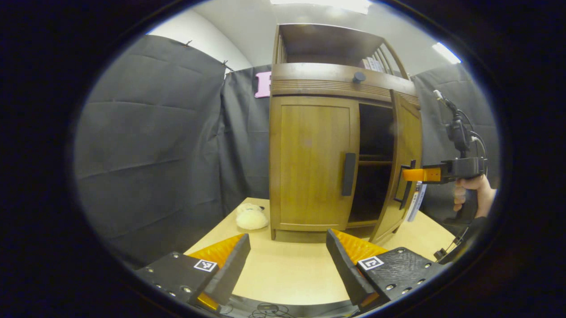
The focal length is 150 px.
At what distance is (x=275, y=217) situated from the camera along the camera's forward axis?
0.507 metres

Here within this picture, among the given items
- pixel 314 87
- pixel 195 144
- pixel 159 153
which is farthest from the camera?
pixel 195 144

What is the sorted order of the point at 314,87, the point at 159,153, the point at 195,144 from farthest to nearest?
the point at 195,144, the point at 159,153, the point at 314,87

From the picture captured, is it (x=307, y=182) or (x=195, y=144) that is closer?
(x=307, y=182)

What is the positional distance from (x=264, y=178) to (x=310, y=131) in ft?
2.996

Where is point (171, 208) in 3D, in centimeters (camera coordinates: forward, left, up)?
(69.6, 74.7, -37.7)

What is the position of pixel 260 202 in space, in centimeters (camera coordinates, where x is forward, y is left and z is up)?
(98.6, 16.1, -35.5)

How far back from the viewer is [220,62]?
1081 mm

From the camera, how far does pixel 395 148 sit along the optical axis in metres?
0.281

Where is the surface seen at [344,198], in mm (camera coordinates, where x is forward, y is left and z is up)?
(454, -215, -158)

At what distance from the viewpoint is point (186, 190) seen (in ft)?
2.796

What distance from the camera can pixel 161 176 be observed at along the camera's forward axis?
2.148 feet

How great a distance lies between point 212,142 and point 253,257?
105.0cm

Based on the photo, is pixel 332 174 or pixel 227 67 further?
pixel 227 67

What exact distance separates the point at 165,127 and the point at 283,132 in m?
0.799

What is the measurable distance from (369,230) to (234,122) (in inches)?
53.82

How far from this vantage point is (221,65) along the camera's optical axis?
43.76 inches

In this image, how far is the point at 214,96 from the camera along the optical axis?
1.120m

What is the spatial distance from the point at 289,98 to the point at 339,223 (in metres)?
0.543

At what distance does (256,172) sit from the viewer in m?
1.263

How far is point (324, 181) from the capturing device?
17.92 inches

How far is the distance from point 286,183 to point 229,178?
0.921 metres

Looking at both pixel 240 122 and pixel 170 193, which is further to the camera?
pixel 240 122
